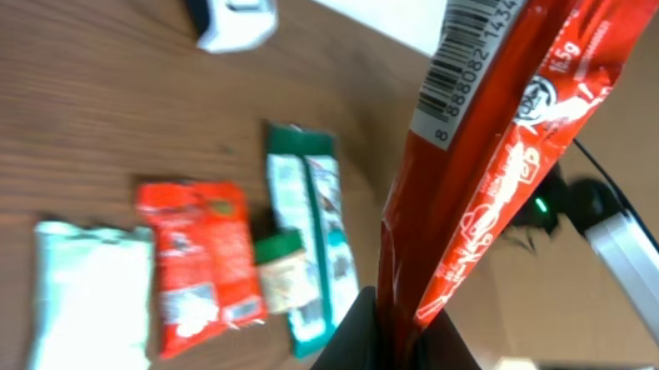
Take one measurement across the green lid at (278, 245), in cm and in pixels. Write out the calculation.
Physical span ≈ 5.2 cm
Opposite edges: (255, 253), (300, 238)
Apparent span = sqrt((300 - 255)^2 + (253 - 238)^2) = 47 px
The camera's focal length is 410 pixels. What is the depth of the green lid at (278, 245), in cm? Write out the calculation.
Depth = focal length * physical span / apparent span = 410 * 5.2 / 47 = 45.4 cm
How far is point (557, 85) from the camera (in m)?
0.063
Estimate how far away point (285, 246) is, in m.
0.463
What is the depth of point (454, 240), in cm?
6.8
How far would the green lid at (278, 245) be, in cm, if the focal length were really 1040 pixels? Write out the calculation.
Depth = focal length * physical span / apparent span = 1040 * 5.2 / 47 = 115.1 cm
